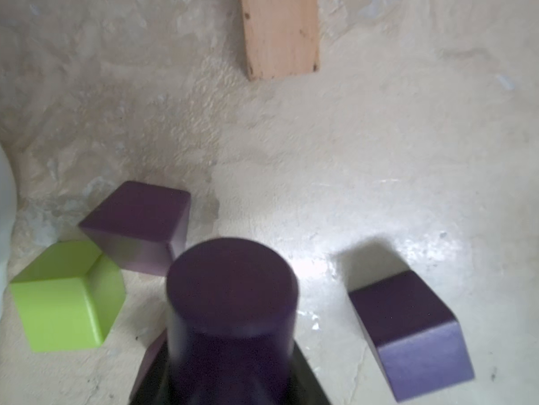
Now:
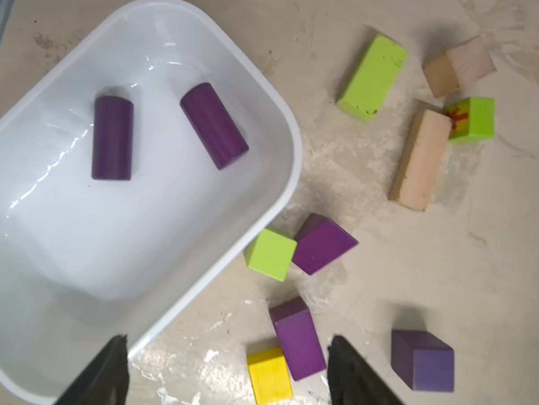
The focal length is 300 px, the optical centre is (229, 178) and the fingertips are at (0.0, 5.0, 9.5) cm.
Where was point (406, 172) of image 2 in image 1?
[244, 4]
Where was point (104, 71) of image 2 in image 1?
out of view
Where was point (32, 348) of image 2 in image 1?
out of view
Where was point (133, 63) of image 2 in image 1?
out of view
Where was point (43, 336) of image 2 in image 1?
out of view
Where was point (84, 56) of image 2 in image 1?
out of view
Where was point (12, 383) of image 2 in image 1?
out of view
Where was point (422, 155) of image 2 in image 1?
out of view
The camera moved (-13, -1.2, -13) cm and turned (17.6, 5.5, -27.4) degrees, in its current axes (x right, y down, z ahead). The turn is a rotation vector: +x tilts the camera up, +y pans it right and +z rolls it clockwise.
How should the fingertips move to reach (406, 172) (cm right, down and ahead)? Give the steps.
Same point in image 1: (244, 4)
Lens distortion: small
Corrected for the turn = (244, 4) rotated by (-17.6, -5.5, 27.4) degrees = (265, 126)
Parallax in x = 265 − 406 = -141 px
Pixels from centre = 265 − 229 = 36 px
Depth = (focal length × move right − pixels from centre × move ahead) ÷ parallax = (300 × (-13) − 36 × (-13)) ÷ (-141) = (-3900 − (-468)) ÷ (-141) = -3432 ÷ (-141) = 24.3 cm
Right of the camera = (x − centre x) × depth ÷ focal length = (406 − 229) × 24.3 ÷ 300 = 14.3 cm
Down from the camera = (y − centre y) × depth ÷ focal length = (172 − 178) × 24.3 ÷ 300 = -0.5 cm
Offset = (right, down, depth) − fingertips = (14.3, -0.5, 24.3) − (0.0, 5.0, 9.5) = (14.3, -5.5, 14.8) cm
Between the fingers? no
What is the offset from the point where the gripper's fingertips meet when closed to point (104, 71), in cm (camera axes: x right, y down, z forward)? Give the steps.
Same point in image 1: out of view, so can't triangulate
Depth ≈ 22.2 cm
Right of the camera ≈ -9.2 cm
Down from the camera ≈ -7.4 cm
Offset = (right, down, depth) − fingertips = (-9.2, -7.4, 22.2) − (0.0, 5.0, 9.5) = (-9.2, -12.4, 12.7) cm
Between the fingers? no
